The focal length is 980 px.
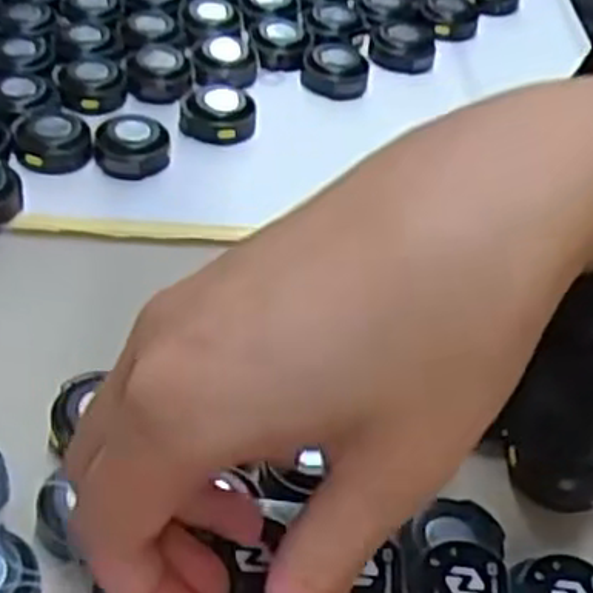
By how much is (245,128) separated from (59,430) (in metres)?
0.165

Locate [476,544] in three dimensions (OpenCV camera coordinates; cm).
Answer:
(4.8, 6.6, 26.3)

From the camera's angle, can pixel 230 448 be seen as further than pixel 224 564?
No

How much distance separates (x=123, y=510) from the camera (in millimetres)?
201

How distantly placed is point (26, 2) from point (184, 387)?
315 mm

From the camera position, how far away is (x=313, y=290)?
0.615ft

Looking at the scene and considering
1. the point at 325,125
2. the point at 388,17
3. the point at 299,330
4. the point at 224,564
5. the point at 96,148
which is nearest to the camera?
the point at 299,330

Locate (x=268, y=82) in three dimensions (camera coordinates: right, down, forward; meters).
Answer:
(-0.012, -0.093, 0.433)

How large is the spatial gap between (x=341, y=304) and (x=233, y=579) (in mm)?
95

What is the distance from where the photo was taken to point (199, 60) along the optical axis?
0.426 meters

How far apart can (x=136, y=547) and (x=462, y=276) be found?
0.295ft

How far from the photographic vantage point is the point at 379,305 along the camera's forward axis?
18.6cm

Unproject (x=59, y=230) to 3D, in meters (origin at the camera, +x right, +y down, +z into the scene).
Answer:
(-0.086, -0.024, 0.351)

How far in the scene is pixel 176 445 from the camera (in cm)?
19.1

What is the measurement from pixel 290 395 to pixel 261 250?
0.032m

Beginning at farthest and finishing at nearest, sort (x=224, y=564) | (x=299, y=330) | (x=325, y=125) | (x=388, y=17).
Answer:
(x=388, y=17), (x=325, y=125), (x=224, y=564), (x=299, y=330)

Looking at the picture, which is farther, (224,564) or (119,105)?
(119,105)

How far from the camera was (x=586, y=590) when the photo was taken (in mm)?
257

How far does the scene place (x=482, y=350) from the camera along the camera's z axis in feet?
0.619

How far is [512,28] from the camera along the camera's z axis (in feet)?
1.624

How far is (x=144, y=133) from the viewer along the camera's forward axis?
37.8 centimetres

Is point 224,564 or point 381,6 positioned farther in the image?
point 381,6

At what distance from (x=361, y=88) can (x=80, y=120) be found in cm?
12.3
